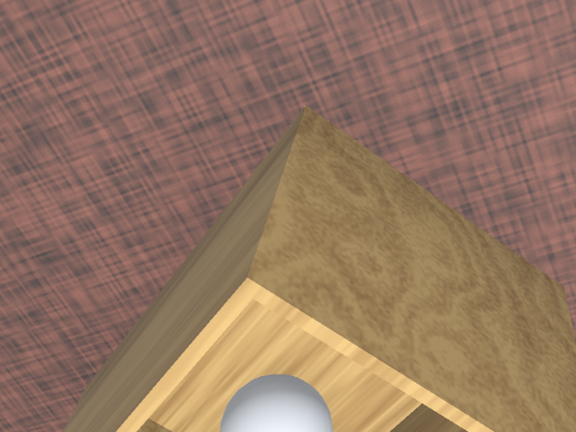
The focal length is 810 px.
[request] the bin located at (373, 306) or pixel (378, 80) nearer to camera
[reply] The bin located at (373, 306).
[request] pixel (170, 216) or pixel (122, 418) nearer to camera
[reply] Pixel (122, 418).
[request] pixel (284, 90) or pixel (293, 179) nearer to camera
[reply] Pixel (293, 179).
